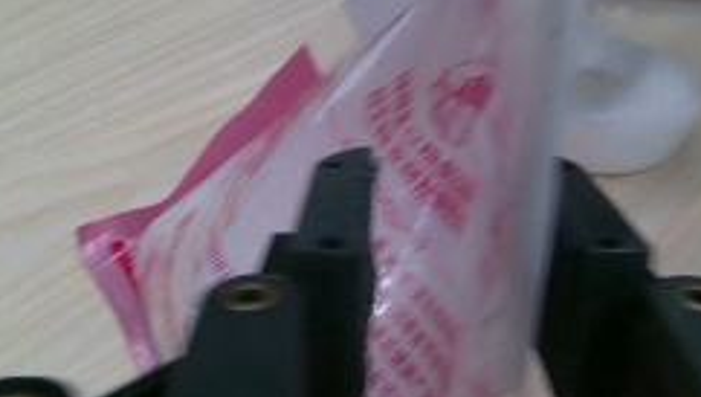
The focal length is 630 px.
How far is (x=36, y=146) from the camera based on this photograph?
233 millimetres

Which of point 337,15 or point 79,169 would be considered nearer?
point 79,169

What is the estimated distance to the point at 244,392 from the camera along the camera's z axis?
2.40 inches

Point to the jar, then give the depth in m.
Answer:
[673, 15], 0.176 m

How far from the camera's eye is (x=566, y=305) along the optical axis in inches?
3.19

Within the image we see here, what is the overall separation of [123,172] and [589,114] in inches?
6.39

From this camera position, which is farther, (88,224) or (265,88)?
(265,88)

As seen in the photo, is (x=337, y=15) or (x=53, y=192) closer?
(x=53, y=192)

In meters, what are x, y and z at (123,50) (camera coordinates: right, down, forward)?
(-0.094, -0.062, 0.270)

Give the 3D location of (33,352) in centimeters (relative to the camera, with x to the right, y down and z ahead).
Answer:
(-8.7, 4.3, 18.0)

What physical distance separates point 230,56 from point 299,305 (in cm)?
21.3

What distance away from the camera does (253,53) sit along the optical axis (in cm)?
27.1

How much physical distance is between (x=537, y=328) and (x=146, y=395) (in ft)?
0.17

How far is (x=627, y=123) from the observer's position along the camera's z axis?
0.679 feet

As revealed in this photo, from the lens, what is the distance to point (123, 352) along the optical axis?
0.18m

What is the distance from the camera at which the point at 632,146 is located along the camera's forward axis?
0.21 metres

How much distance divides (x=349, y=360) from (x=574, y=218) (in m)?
0.04

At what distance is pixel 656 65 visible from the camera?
0.624 ft
